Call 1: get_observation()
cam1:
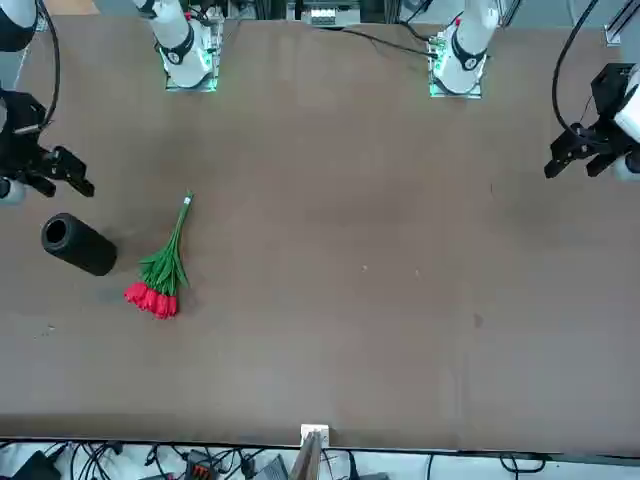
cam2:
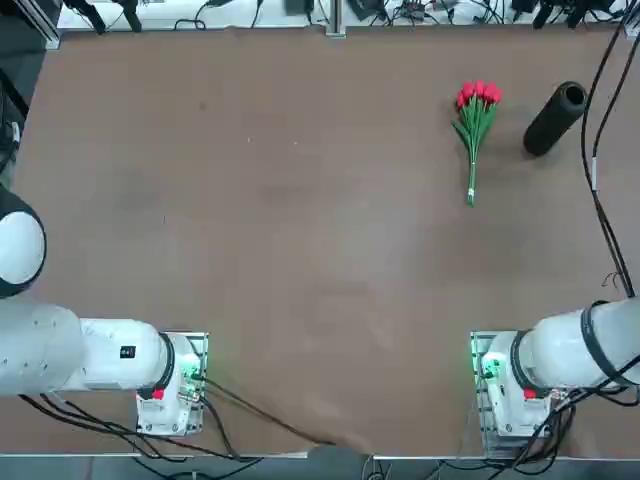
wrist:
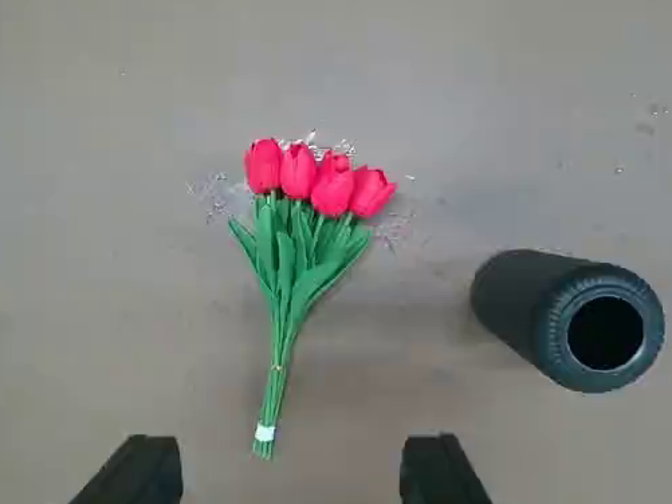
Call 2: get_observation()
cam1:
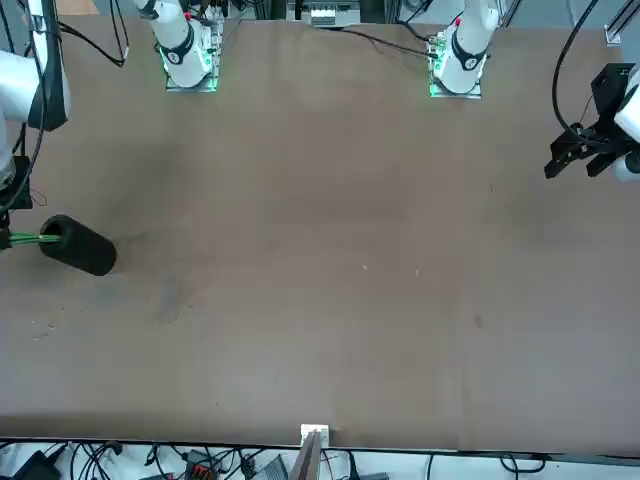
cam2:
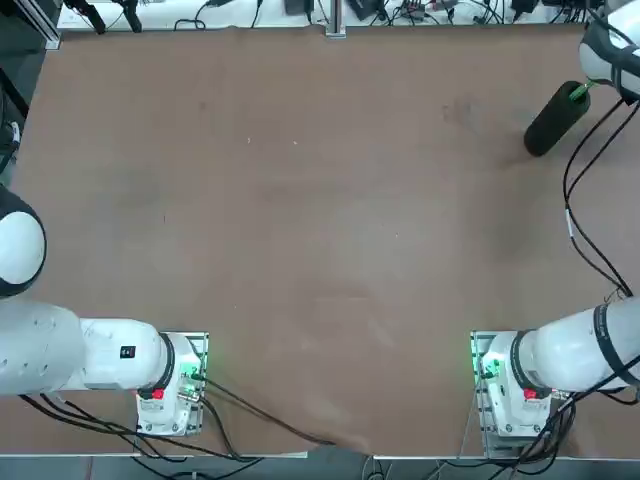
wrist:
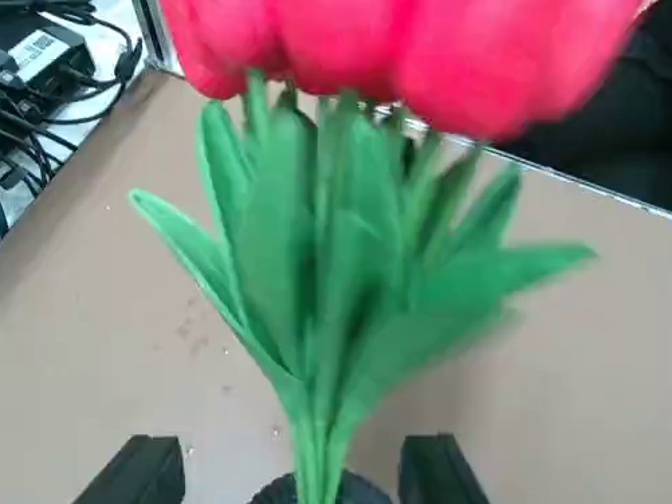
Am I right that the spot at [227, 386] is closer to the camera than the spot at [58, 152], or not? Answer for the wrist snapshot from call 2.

Yes.

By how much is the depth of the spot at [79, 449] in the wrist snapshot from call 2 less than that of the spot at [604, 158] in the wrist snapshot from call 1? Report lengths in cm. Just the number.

11.6

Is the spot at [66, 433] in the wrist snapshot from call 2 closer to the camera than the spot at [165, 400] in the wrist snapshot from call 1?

Yes.

